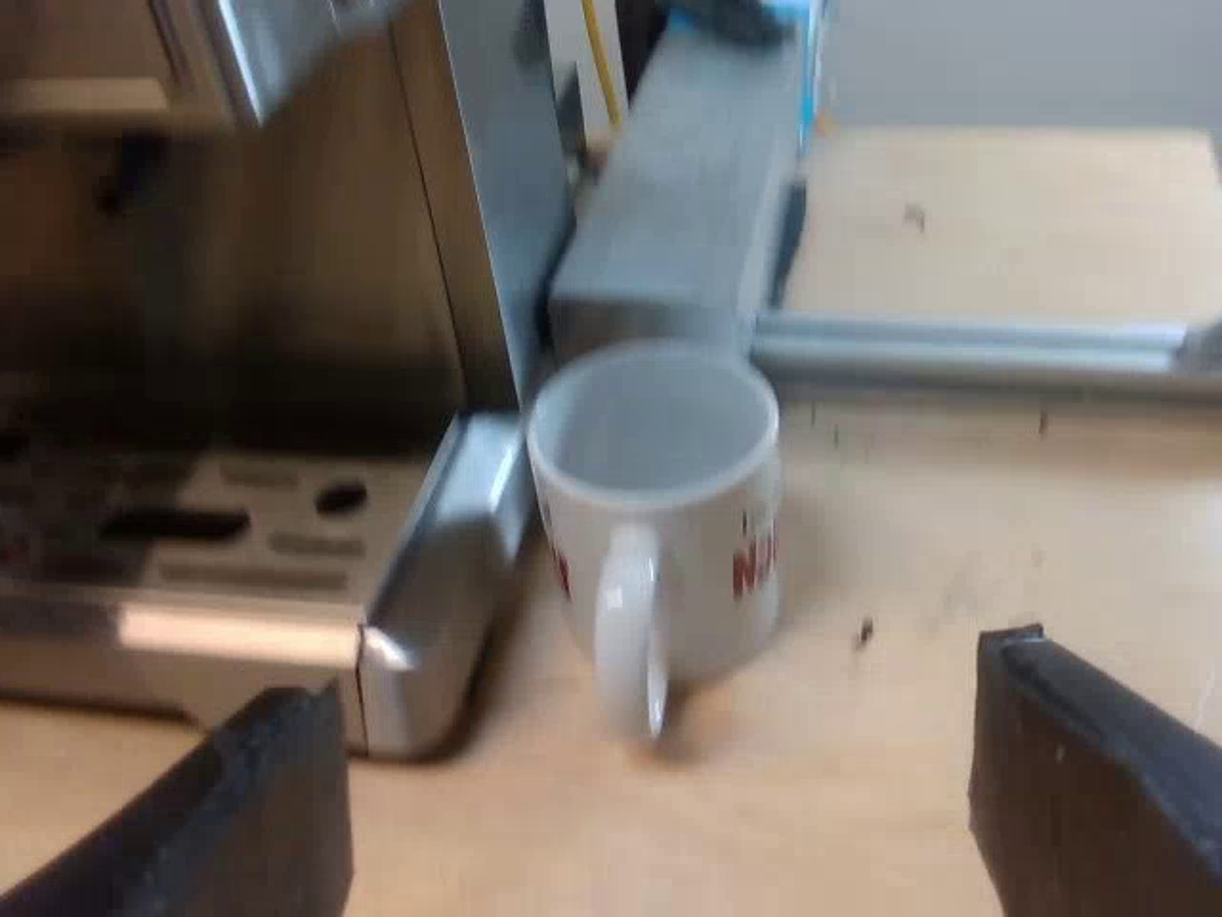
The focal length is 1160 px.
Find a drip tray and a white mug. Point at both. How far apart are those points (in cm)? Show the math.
Drip tray: at (176, 581), depth ~ 38.8 cm
White mug: at (652, 438), depth ~ 41.2 cm
Gap in the image plane ~ 16.5 cm
Depth gap = 41.2 - 38.8 = 2.4 cm
Straight-line distance = sqrt(gap in the image plane**2 + depth gap**2) = sqrt(16.5**2 + 2.4**2) = 16.7 cm
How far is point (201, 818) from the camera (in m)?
0.083
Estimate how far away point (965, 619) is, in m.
0.414
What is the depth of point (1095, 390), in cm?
47.9
